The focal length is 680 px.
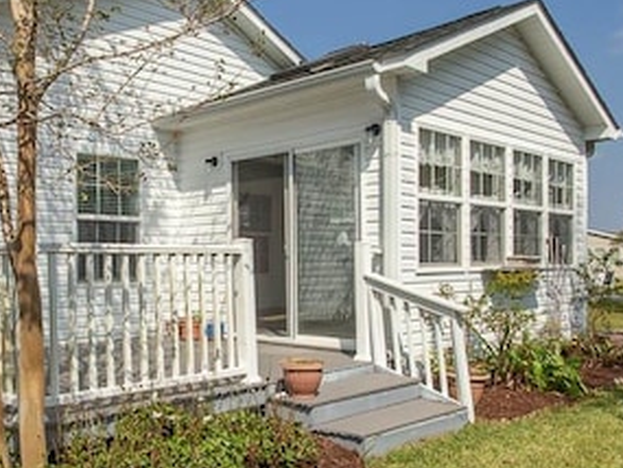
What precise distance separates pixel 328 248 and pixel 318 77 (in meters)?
1.83

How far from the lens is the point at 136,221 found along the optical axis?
8.06 meters

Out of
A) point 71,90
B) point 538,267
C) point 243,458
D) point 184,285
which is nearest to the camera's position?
point 243,458

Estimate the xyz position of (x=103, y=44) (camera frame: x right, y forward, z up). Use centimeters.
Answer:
(-245, 782, 222)

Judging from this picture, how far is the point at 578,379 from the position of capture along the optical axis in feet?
23.8

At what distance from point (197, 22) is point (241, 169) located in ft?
14.0

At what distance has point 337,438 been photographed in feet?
16.4

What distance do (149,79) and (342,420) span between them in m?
4.81

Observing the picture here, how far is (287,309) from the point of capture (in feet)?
25.4

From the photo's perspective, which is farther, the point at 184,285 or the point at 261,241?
the point at 261,241

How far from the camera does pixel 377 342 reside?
6.47 m

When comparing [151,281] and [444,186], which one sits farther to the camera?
[444,186]

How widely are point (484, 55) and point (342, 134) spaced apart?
2.42 metres

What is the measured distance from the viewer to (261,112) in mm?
7690

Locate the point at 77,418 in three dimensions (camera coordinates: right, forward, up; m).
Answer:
(-1.45, 3.99, -1.15)

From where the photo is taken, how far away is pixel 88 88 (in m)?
7.55

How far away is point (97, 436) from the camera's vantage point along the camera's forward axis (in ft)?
12.9

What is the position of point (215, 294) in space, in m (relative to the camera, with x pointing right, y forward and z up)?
(-0.73, 5.00, -0.45)

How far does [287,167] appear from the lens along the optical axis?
300 inches

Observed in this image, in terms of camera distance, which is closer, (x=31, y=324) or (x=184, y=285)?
(x=31, y=324)

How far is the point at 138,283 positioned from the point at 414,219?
3587mm

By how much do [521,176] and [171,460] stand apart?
6928 mm

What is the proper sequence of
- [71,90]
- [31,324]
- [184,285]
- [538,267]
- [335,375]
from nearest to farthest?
[31,324] < [184,285] < [335,375] < [71,90] < [538,267]
